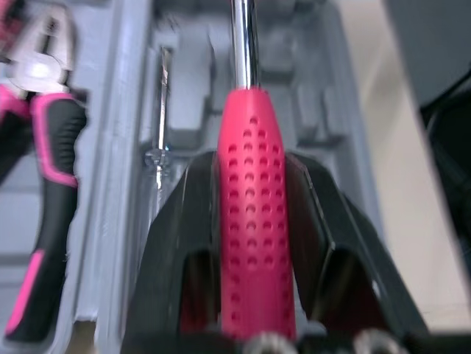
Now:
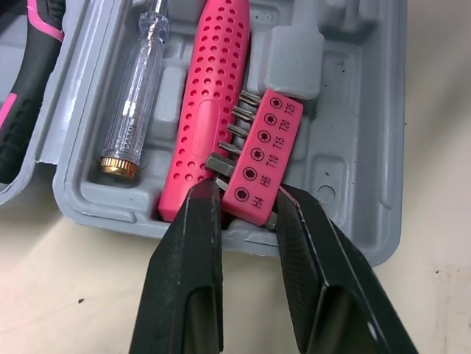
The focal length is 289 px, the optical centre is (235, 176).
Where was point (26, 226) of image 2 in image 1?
out of view
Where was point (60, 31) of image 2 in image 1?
[73, 177]
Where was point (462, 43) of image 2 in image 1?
[403, 140]
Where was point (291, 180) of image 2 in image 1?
hidden
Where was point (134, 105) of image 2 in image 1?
hidden
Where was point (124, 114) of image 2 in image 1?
hidden
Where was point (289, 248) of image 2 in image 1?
on the gripper
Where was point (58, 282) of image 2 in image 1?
out of view
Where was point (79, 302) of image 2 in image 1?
out of view
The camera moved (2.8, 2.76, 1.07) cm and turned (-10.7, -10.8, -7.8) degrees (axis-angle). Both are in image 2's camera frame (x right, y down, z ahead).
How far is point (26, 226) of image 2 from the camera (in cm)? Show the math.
Same point in image 1: out of view, so can't triangulate
Depth: about 12.6 cm
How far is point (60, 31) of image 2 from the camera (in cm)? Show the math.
Same point in image 1: (73, 177)
Lens distortion: small
With the camera's turn undone = (73, 177) rotated by (10.7, 10.8, 7.8) degrees = (140, 107)
Parallax in x = 140 - 60 = 80 px
Pixels from centre = 140 - 235 = -95 px
Depth = (focal length * move right - pixels from centre * move ahead) / parallax = (289 * 2.8 - (-95) * 1.07) / 80 = (809.2 - (-101.65)) / 80 = 910.85 / 80 = 11.4 cm
